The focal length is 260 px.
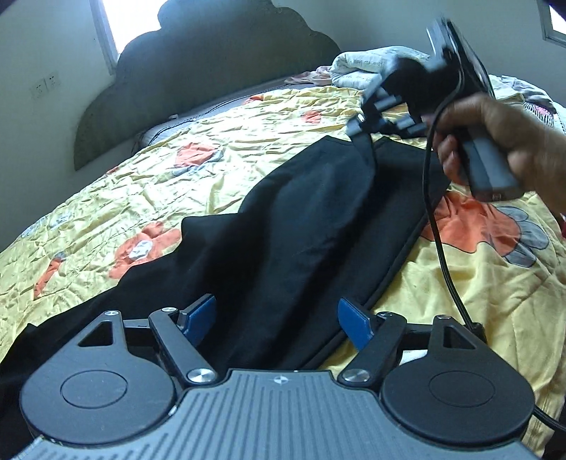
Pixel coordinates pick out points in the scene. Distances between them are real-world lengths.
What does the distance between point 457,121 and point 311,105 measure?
498 mm

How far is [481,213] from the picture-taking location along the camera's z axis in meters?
0.19

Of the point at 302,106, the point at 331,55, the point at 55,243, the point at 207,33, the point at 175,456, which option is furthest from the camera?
the point at 331,55

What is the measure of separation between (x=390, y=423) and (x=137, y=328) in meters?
0.09

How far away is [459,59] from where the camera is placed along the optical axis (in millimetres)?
119

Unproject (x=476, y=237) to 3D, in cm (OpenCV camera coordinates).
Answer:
(15.6, -0.1, 17.1)

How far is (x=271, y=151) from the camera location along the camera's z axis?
38.9cm

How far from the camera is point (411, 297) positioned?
0.15 metres

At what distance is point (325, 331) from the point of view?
0.485 feet

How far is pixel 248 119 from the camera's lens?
60.0 centimetres

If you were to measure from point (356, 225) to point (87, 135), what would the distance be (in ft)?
4.58

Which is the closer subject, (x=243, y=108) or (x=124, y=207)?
(x=124, y=207)

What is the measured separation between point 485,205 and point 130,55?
151.6 centimetres

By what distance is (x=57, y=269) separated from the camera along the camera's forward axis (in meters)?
0.28

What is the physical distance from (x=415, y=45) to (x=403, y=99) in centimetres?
183.5

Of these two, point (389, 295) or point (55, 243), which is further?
point (55, 243)

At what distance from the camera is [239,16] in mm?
1147

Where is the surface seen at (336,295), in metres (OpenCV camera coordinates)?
(0.035, 0.036, 0.167)

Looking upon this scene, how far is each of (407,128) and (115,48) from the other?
1505mm

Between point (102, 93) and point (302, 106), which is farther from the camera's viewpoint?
point (102, 93)

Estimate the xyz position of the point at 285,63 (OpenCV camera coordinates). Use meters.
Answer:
(0.022, -1.141, 1.445)

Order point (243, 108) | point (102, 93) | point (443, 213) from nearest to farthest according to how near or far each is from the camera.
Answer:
point (443, 213) < point (243, 108) < point (102, 93)

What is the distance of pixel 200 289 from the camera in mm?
184
